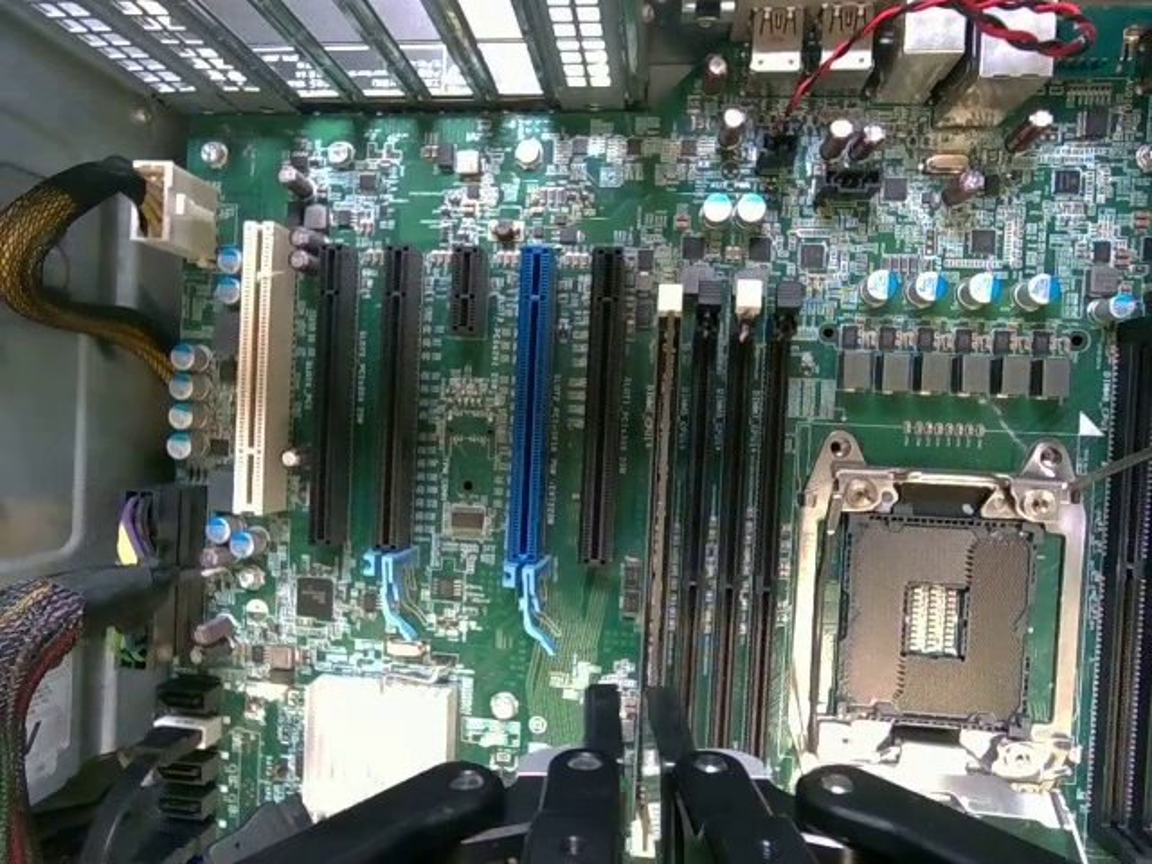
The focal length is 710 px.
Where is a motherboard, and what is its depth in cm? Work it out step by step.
Location: (713, 396)
Endpoints: (177, 432), (1113, 432)
Size in the image = 1113 - 177 = 936 px
Physical size ≈ 27.1 cm
Distance = focal length · physical size / size in the image = 710 · 27.1 / 936 = 20.6 cm
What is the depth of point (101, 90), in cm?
19.9
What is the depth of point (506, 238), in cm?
21.1
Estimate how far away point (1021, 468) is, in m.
0.195
